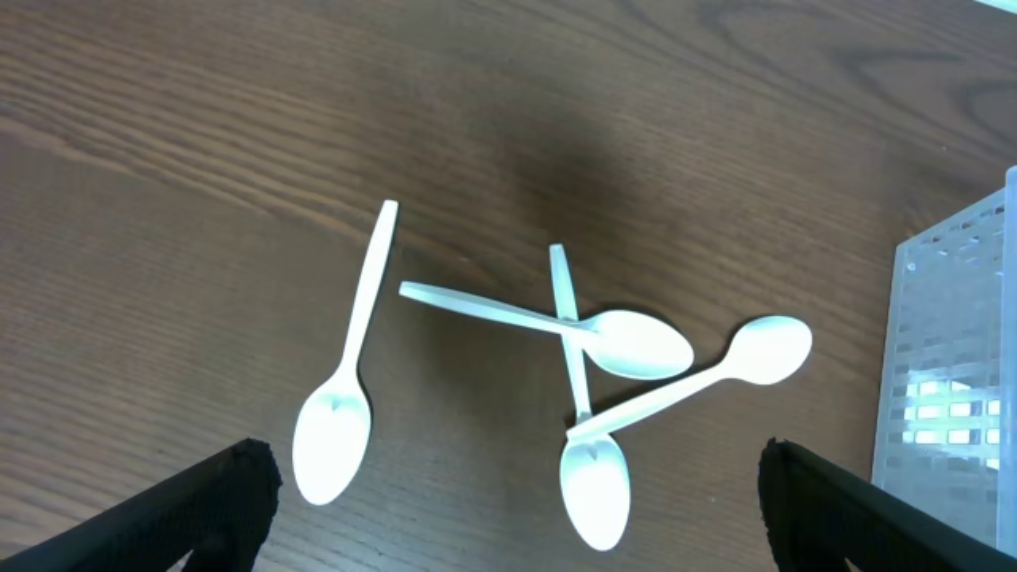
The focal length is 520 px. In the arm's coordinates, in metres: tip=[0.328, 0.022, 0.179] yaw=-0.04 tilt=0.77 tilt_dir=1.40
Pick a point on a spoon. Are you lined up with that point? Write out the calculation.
Spoon: at (334, 421)
Where the gripper would land if lowered vertically: (462, 457)
Error right in the picture ~ -0.067 m
Error up in the picture ~ 0.016 m
Picture right, in the arm's axes = (cos(yaw), sin(yaw)) = (cos(-0.04), sin(-0.04)) = (0.999, -0.040)
Picture up, in the arm's axes = (-sin(yaw), cos(yaw)) = (0.040, 0.999)
Move = error right * picture right + error up * picture up = -0.067 * (0.999, -0.040) + 0.016 * (0.040, 0.999) = (-0.066, 0.019) m
Target = tip + move = (0.328, 0.022) + (-0.066, 0.019) = (0.262, 0.041) m
Distance to move = sqrt((-0.066)**2 + 0.019**2) = 0.069 m
Lined up (within 0.02 m)? 0.069 >= 0.02, so no
